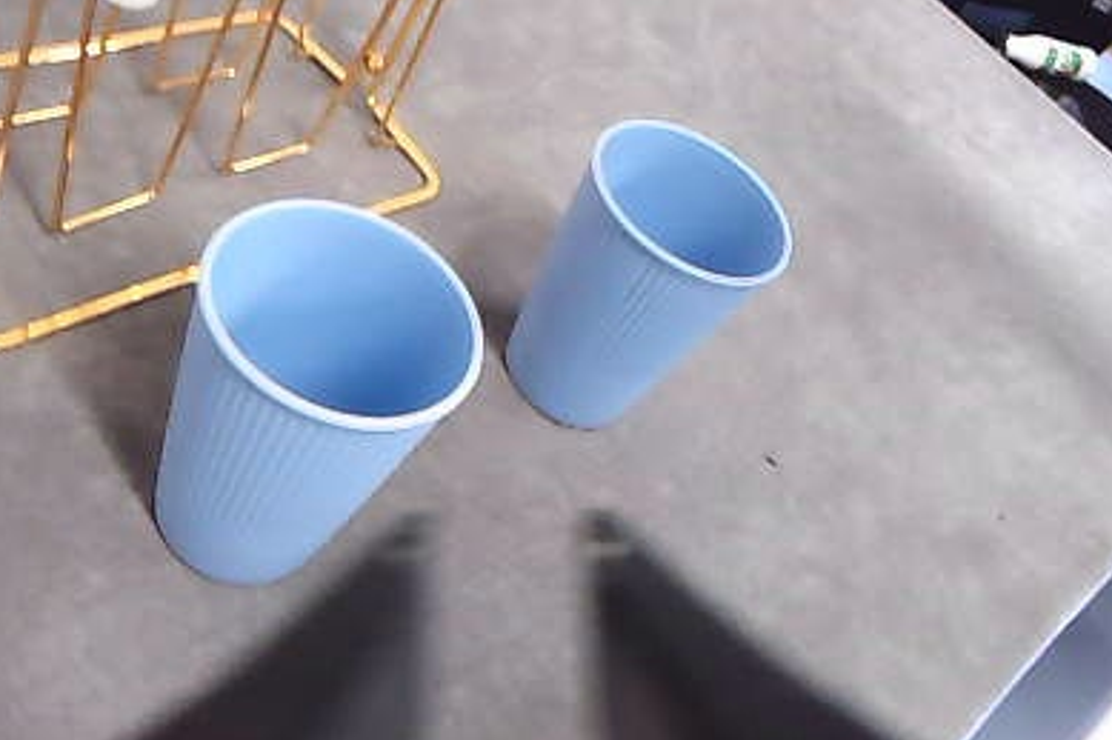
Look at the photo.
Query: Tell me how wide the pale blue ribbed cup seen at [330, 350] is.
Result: 7.6 centimeters
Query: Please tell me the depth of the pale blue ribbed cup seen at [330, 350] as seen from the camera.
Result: 41.9 centimeters
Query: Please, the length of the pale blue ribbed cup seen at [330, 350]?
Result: 11.7 centimeters
